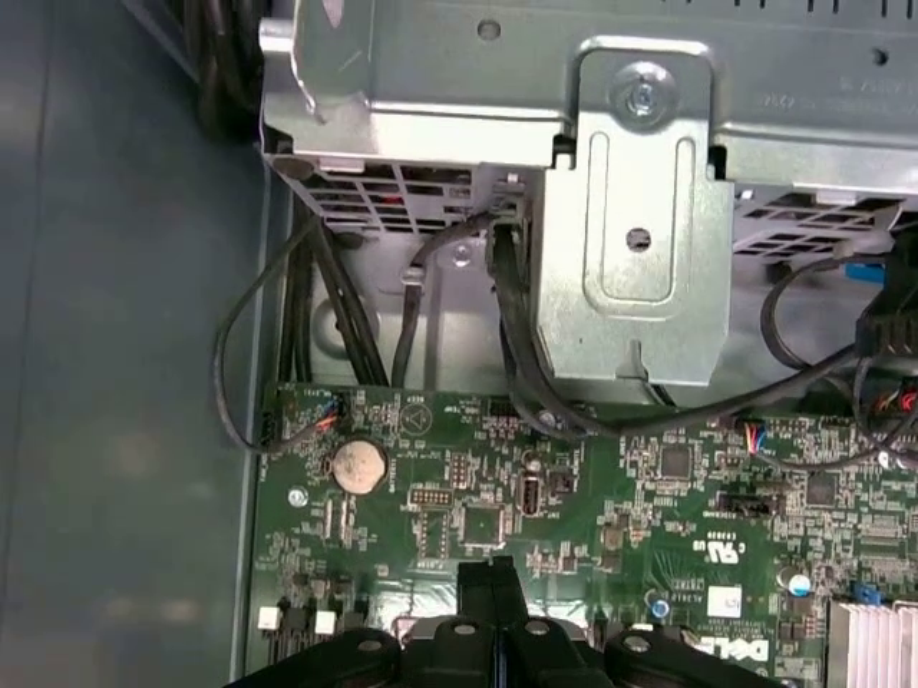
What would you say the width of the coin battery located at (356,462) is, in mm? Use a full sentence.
To grasp the coin battery located at (356,462), the gripper must open about 21 mm.

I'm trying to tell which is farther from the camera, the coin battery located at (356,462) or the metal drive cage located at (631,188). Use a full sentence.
Seen from the camera, of the coin battery located at (356,462) and the metal drive cage located at (631,188) the further one is the coin battery.

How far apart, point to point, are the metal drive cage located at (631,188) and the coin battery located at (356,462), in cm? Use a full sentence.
The distance from the metal drive cage located at (631,188) to the coin battery located at (356,462) is 13.8 cm.

